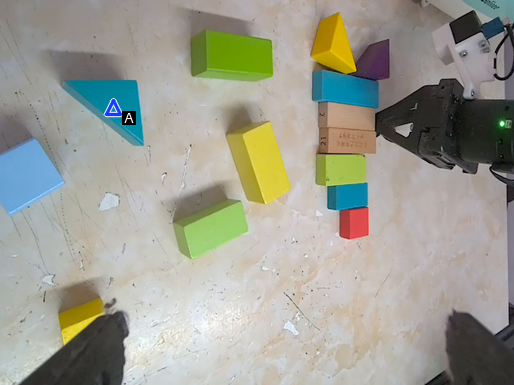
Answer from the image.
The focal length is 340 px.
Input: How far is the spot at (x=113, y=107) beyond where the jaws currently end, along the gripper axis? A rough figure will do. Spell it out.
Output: fourteen centimetres
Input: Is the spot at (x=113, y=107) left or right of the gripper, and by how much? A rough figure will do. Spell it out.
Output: left: ten centimetres
